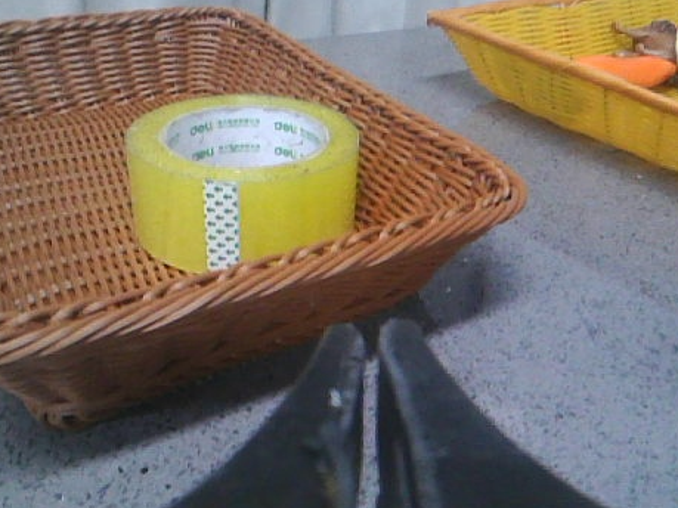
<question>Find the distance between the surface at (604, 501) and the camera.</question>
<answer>approximately 0.254 m</answer>
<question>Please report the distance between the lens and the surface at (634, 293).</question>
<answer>approximately 0.362 m</answer>
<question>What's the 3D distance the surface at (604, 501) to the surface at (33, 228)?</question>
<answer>approximately 0.286 m</answer>
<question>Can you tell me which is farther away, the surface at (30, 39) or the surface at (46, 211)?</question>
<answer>the surface at (30, 39)</answer>
